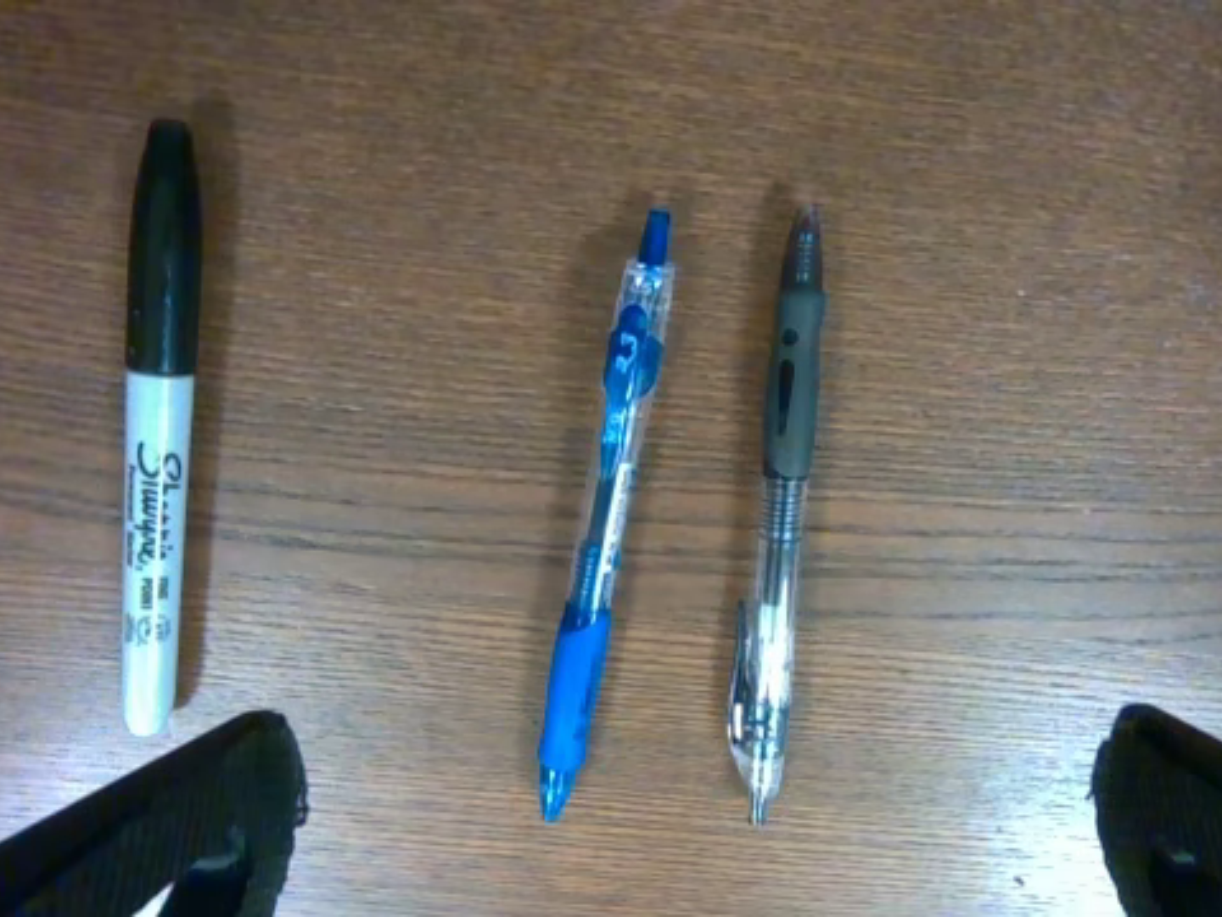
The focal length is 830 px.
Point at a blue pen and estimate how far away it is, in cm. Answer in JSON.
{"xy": [609, 513], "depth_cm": 18.1}
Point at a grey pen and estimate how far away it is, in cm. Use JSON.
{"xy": [777, 513], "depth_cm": 18.4}
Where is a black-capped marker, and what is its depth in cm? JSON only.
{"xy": [156, 434], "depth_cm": 17.2}
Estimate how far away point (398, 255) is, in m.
0.18
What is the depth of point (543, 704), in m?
0.20
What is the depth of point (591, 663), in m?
0.19
